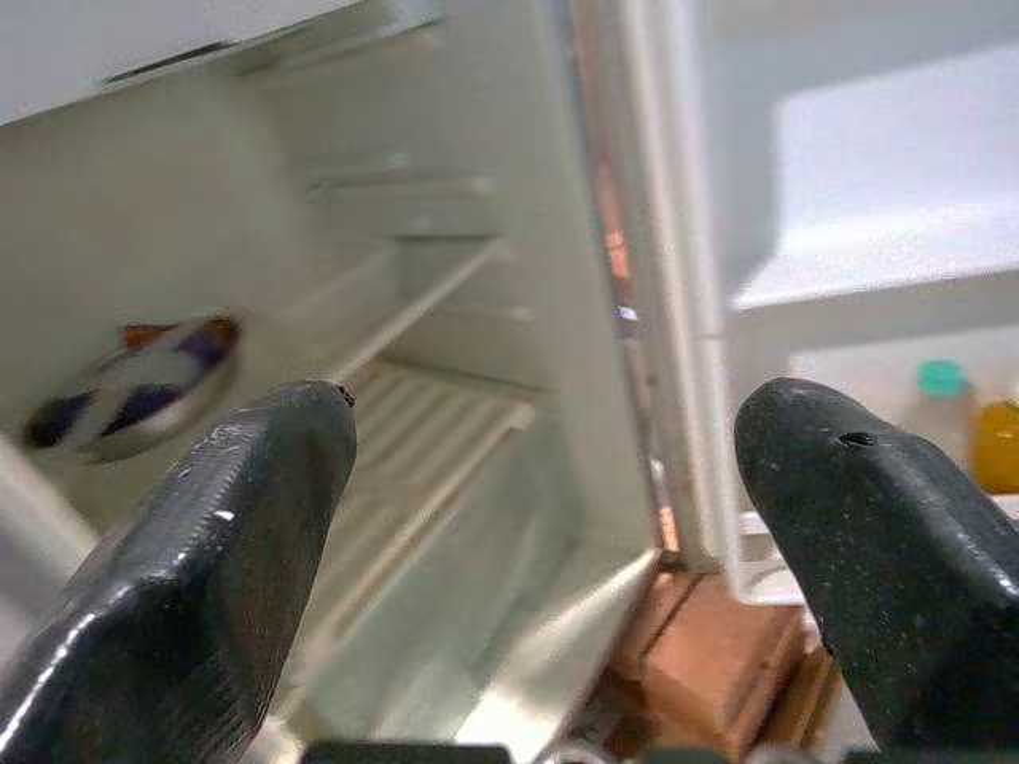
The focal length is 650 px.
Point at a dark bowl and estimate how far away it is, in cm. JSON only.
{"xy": [134, 382], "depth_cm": 44.5}
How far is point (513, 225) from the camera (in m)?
0.542
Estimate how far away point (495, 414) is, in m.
0.631
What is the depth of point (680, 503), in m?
0.642
